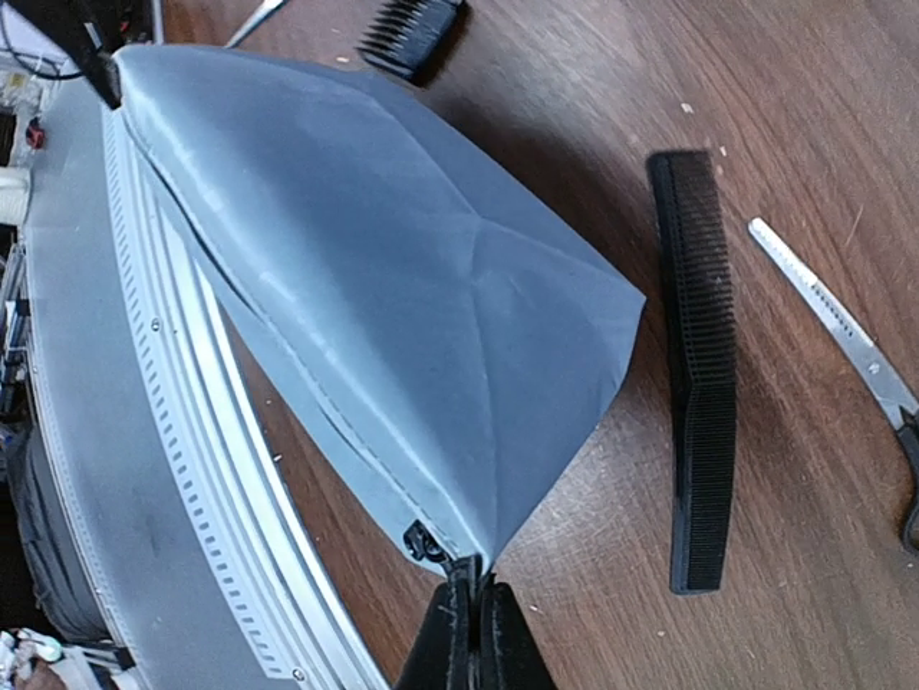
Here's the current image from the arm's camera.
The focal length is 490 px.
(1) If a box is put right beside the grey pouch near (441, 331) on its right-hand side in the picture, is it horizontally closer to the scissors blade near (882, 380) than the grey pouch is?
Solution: yes
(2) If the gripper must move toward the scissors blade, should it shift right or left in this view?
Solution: right
